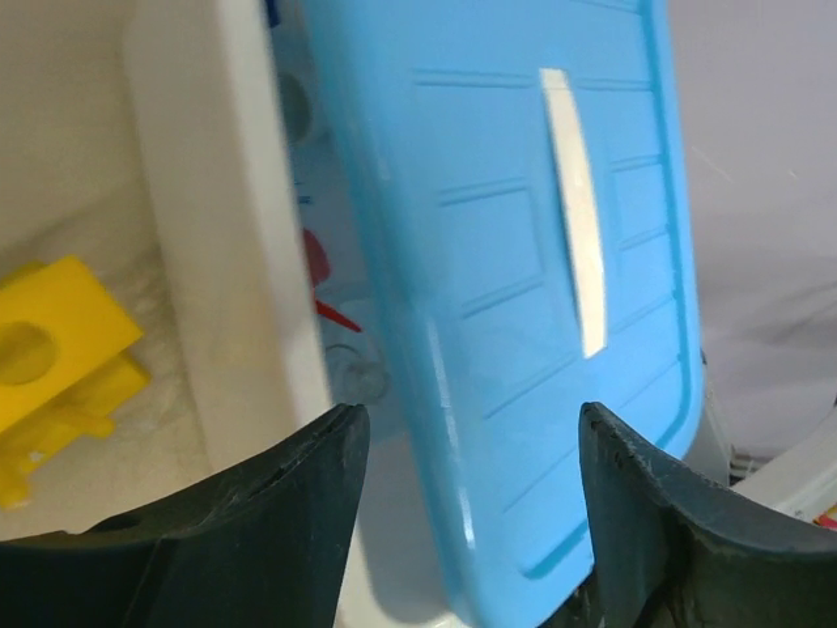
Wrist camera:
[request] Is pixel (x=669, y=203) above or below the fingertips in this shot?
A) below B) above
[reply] B
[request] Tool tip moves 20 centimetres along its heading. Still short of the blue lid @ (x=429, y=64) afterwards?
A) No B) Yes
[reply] A
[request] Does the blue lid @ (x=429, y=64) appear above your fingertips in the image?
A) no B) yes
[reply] B
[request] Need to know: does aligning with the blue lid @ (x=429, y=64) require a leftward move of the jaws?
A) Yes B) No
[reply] A
